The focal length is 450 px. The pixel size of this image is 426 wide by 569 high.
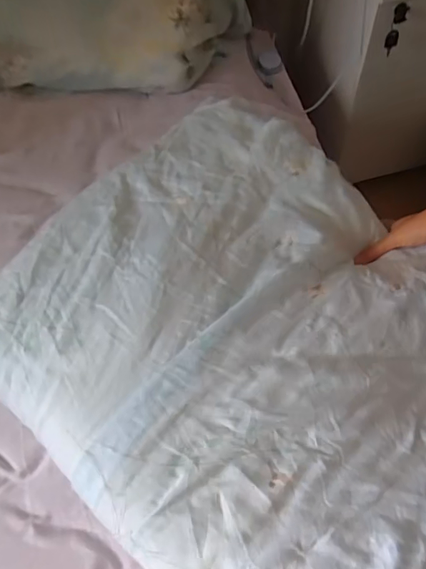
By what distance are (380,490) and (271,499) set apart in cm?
10.8

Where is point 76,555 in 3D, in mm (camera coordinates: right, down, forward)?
(-182, 364, 587)

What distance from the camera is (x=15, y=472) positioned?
0.655m

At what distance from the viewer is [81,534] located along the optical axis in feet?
1.977

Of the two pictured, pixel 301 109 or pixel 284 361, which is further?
pixel 301 109

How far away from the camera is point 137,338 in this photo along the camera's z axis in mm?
506

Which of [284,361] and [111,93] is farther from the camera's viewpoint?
[111,93]

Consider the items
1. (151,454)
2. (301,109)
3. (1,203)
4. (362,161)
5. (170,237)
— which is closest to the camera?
(151,454)

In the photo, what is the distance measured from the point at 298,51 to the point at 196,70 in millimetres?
276

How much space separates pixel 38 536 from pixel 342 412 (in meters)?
0.453

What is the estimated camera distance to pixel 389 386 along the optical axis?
49.2 cm

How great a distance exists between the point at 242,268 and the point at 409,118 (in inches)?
31.41

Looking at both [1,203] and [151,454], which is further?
[1,203]

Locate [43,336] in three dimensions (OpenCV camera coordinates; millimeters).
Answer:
(-205, 65, 557)

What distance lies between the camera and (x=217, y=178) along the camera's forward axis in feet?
2.020

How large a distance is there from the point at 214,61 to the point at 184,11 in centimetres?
11.5

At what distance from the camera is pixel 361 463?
1.453 ft

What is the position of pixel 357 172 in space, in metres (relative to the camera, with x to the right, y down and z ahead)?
(0.396, -0.297, 1.253)

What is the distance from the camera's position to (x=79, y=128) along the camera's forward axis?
3.115ft

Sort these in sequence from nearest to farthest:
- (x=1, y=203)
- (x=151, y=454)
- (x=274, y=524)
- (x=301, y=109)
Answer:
(x=274, y=524) < (x=151, y=454) < (x=1, y=203) < (x=301, y=109)

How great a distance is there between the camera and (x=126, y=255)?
0.576 meters

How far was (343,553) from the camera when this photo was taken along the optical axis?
0.406 metres

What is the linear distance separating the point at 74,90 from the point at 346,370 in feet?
2.733
